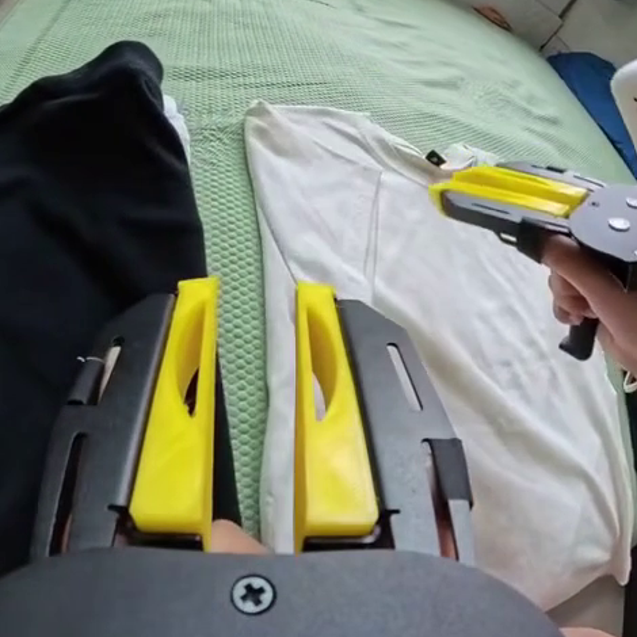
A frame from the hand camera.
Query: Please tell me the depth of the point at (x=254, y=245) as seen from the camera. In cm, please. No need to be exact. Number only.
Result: 34
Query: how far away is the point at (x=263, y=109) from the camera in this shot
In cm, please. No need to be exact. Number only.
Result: 42
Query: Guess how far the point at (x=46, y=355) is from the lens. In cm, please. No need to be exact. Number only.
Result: 18
